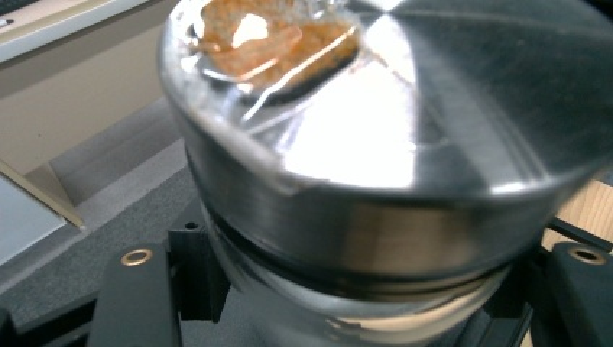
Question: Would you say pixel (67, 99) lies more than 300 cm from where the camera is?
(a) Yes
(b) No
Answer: (b)

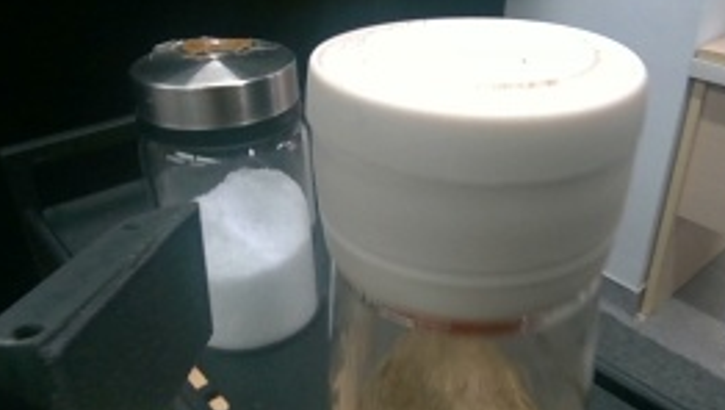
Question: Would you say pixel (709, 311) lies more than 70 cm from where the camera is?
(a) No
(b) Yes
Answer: (b)

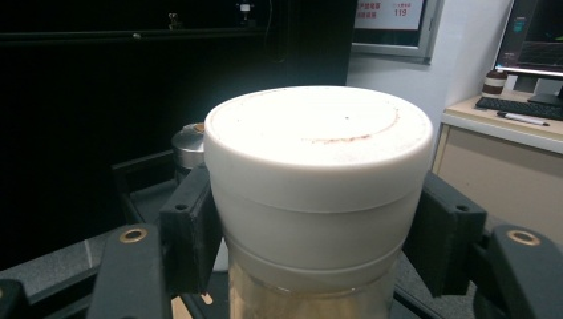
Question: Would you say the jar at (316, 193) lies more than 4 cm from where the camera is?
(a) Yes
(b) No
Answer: (a)

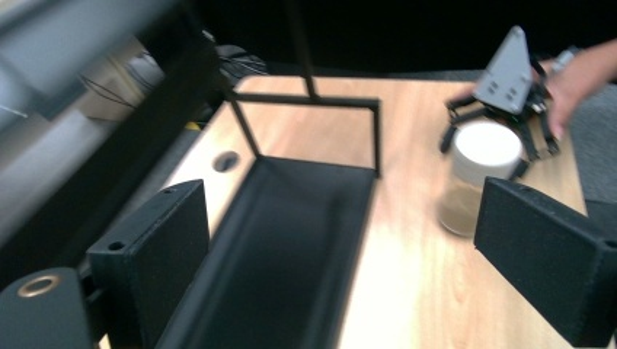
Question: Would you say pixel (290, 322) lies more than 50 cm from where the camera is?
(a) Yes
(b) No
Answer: (b)

